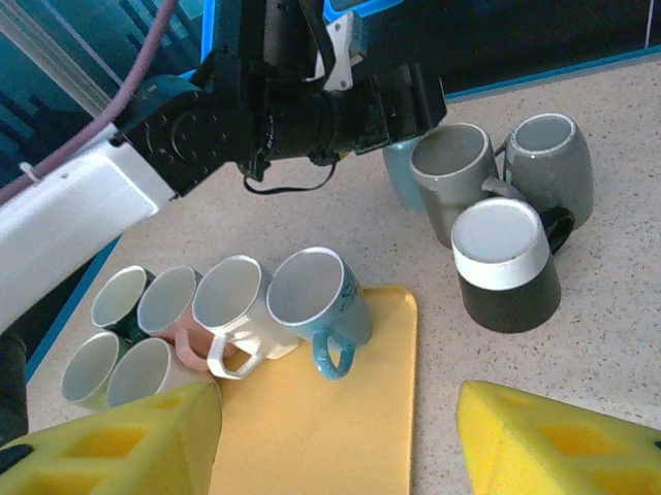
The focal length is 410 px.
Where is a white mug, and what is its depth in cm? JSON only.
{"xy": [230, 296], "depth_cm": 43.3}
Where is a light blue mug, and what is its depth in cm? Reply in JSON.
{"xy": [315, 299], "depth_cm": 41.6}
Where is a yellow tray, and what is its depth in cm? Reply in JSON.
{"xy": [304, 433], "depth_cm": 39.9}
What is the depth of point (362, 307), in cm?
39.0
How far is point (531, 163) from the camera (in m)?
0.350
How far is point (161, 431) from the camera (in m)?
0.067
